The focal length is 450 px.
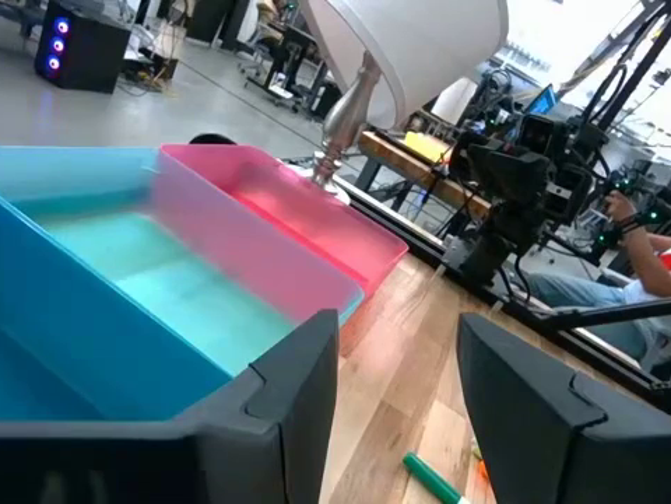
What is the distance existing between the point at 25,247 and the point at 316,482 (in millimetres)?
250

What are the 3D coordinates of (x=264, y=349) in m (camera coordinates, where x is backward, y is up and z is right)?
(-0.371, -0.079, -0.056)

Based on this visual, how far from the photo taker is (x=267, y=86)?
4985mm

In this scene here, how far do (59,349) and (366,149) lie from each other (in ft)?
5.678

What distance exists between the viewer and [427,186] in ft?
5.998

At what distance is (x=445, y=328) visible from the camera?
565mm

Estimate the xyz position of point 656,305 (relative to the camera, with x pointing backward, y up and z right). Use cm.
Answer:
(-64.4, -8.1, 48.2)

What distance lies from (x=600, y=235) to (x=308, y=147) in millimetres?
3194

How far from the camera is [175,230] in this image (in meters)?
0.457

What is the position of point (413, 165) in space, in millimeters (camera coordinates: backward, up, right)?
(-1837, 350, 319)

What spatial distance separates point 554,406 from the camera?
6.3 cm

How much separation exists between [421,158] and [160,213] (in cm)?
161.1

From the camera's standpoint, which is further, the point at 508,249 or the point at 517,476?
the point at 508,249

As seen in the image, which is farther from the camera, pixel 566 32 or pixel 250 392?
pixel 566 32

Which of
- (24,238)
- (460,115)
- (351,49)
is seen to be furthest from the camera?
(460,115)

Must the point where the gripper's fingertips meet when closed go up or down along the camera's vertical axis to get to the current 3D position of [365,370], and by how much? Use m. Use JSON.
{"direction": "down", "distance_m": 0.088}

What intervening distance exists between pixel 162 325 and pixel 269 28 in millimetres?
5252

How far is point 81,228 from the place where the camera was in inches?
15.60

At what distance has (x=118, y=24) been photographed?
3.198 meters

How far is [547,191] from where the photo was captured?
53.3cm

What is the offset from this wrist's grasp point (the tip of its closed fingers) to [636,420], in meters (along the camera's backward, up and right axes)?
(0.051, -0.002, 0.023)

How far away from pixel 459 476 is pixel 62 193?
1.286ft

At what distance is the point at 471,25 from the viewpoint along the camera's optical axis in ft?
1.823

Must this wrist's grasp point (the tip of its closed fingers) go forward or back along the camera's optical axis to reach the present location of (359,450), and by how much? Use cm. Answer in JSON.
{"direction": "forward", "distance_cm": 21.6}

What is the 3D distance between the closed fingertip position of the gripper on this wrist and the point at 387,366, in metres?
0.340

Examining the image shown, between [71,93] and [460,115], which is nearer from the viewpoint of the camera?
[460,115]

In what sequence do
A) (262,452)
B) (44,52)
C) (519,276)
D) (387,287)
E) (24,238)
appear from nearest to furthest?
(262,452) < (24,238) < (387,287) < (519,276) < (44,52)
